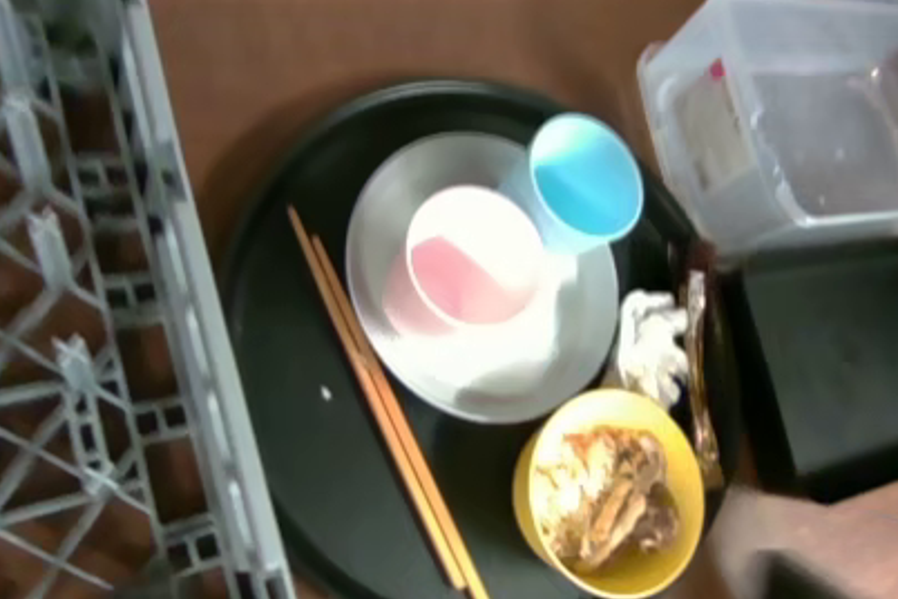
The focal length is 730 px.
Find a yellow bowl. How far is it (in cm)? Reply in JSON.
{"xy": [637, 573], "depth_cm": 43.3}
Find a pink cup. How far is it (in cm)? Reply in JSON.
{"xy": [463, 278], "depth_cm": 40.1}
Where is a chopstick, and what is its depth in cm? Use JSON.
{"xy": [438, 526], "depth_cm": 41.8}
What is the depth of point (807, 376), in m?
0.576
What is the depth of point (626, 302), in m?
0.473
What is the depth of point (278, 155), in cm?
44.3
